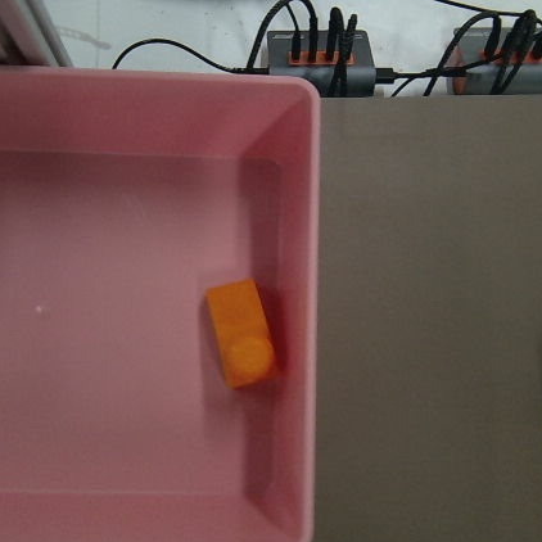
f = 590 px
- how wide the orange block at (235, 307) is? Report lengths in inches.
- I'd put it at 1.2 inches.
- Checking: how far is the orange block at (235, 307) from my camera right now? Report lengths in inches.
- Estimated at 14.3 inches.
